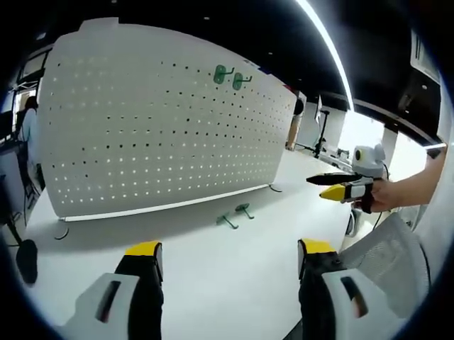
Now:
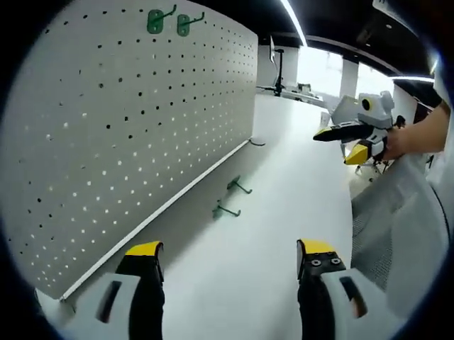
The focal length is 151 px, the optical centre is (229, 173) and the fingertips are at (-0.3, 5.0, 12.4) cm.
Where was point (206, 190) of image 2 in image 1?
[216, 205]
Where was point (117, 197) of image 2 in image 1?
[135, 179]
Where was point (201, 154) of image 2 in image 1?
[218, 180]
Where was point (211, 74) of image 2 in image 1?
[249, 122]
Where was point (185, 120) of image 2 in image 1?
[213, 149]
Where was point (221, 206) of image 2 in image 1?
[226, 217]
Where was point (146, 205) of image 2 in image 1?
[154, 197]
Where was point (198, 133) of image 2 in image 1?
[221, 163]
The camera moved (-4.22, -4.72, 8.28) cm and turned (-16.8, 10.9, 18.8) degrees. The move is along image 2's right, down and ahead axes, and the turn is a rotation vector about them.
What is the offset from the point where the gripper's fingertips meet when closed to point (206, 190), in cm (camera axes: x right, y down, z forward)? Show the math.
In image 1: (216, 205)
Lens distortion: small
With the camera's turn undone = (216, 205) rotated by (16.8, -10.9, -18.8) degrees = (191, 168)
Shift in y = 168 - 190 = -22 px
Pixels from centre = 168 - 173 = -5 px
Depth = (focal length × move down - pixels from centre × move ahead) / shift = (151 × (-4.72) - (-5) × 8.28) / (-22) = (-712.72 - (-41.4)) / (-22) = -671.32 / (-22) = 30.5 cm
Right of the camera ≈ -4.7 cm
Down from the camera ≈ 3.6 cm
Offset = (right, down, depth) - fingertips = (-4.7, 3.6, 30.5) - (-0.3, 5.0, 12.4) = (-4.4, -1.4, 18.1) cm
Between the fingers? no
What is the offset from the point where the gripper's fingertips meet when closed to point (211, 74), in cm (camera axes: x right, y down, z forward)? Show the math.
In image 1: (249, 122)
Lens distortion: too large to triangulate
Depth by eye ≈ 23.9 cm
Right of the camera ≈ -3.4 cm
Down from the camera ≈ -18.8 cm
Offset = (right, down, depth) - fingertips = (-3.4, -18.8, 23.9) - (-0.3, 5.0, 12.4) = (-3.1, -23.8, 11.5) cm
Between the fingers? no
